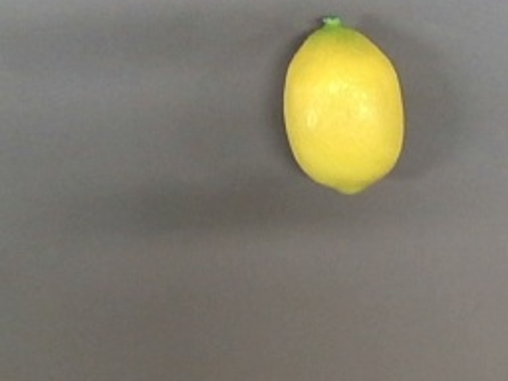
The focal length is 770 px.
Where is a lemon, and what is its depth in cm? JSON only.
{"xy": [342, 104], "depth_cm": 38.2}
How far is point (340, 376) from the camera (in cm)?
49.1
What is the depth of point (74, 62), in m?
0.447
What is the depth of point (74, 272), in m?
0.483
